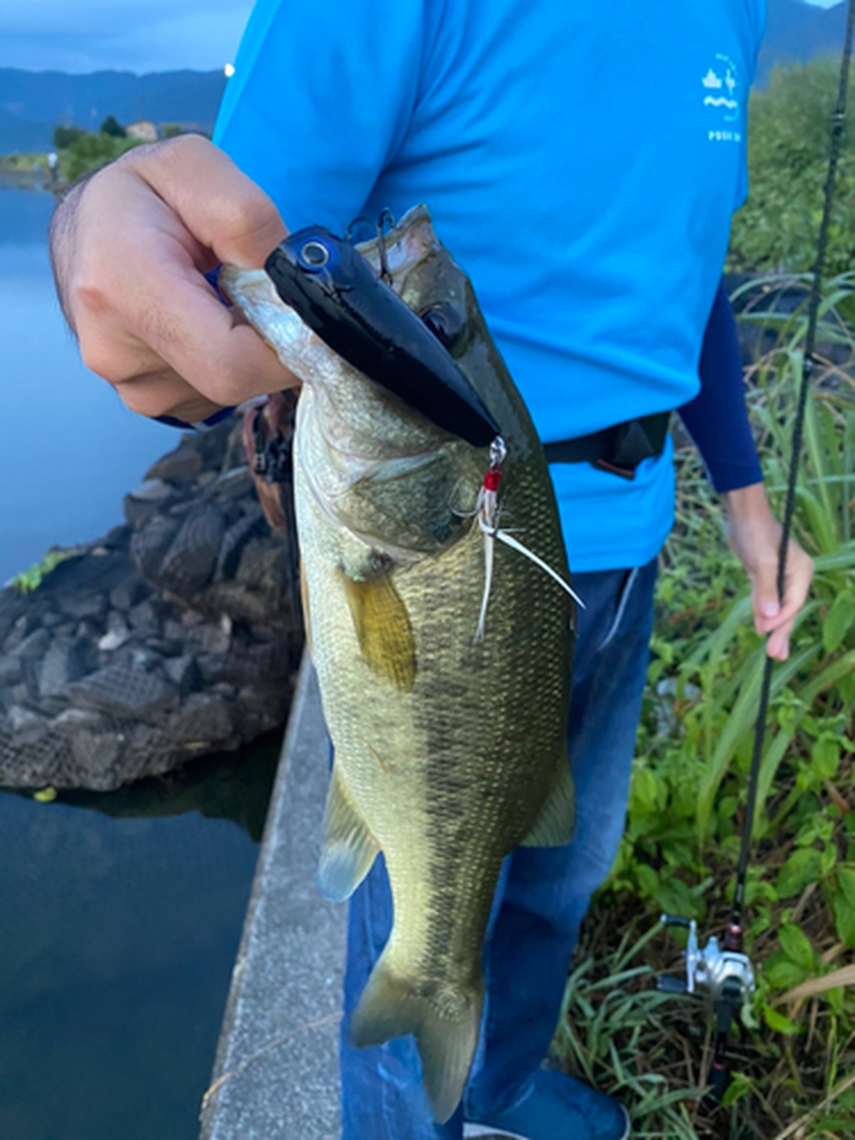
[request] Distance from camera: which is greater, point 719,133 or point 438,94?
[reply] point 719,133
[request] Kindly provide the distance between point 245,251 and the largemouth bass at 427,653. Measure in cm.
[reply] 18.4
[request] what is distance of point 470,888 to the camera
Measure in cm.
[reply] 59.6
